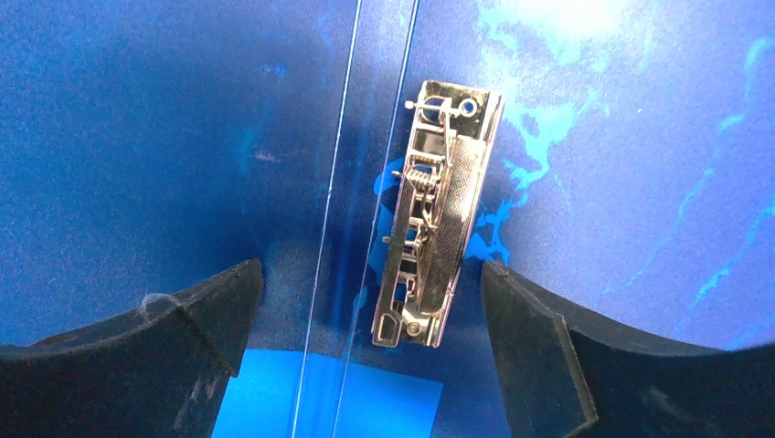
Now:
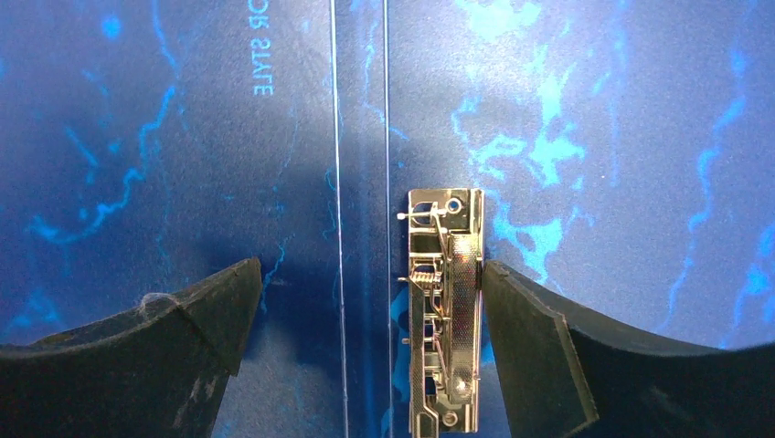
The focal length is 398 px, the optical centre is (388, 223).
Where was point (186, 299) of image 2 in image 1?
on the gripper
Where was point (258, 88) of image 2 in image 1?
out of view
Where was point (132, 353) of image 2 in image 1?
on the gripper
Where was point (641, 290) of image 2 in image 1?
[649, 198]
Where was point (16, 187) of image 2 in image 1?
out of view
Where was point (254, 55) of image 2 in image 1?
out of view
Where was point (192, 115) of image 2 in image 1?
out of view
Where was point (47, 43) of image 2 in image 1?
out of view
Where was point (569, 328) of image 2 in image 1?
on the gripper
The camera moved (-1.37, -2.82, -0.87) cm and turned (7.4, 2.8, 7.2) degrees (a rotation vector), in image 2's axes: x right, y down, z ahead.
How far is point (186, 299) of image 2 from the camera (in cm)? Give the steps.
Same point in image 1: it moves with the camera, so can't triangulate
Estimated depth ≈ 10.0 cm
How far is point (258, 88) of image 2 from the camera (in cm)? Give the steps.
Same point in image 1: out of view, so can't triangulate
Estimated depth ≈ 14.2 cm
